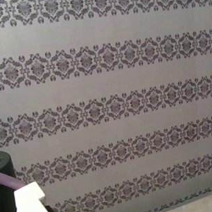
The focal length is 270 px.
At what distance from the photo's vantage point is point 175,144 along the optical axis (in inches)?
33.07

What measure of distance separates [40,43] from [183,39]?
1.288 feet

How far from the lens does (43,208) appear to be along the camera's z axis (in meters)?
0.171

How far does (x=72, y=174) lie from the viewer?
0.748m

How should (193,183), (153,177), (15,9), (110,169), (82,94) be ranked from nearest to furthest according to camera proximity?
(15,9)
(82,94)
(110,169)
(153,177)
(193,183)

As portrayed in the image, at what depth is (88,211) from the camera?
785 millimetres

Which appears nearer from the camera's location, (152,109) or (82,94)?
(82,94)

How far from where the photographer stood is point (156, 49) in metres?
0.754

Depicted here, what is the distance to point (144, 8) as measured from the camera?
72.1cm

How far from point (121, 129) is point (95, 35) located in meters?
0.261

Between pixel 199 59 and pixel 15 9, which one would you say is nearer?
pixel 15 9

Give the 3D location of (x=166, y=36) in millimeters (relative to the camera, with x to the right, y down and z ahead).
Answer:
(168, -191, 757)

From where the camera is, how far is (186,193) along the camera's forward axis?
897 millimetres

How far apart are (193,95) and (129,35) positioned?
274 mm

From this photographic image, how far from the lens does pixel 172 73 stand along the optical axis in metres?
0.786

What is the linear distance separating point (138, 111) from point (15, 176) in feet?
1.855

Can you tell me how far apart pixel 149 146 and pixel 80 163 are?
8.52 inches

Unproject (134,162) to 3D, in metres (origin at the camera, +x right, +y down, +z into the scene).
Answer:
(0.085, 0.169, 0.804)

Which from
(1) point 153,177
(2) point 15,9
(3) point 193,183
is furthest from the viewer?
(3) point 193,183

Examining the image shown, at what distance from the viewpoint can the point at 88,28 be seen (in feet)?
2.252

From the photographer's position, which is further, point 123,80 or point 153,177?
point 153,177

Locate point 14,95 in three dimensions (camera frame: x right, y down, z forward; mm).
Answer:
(-214, -22, 662)

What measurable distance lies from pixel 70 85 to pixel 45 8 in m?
0.184
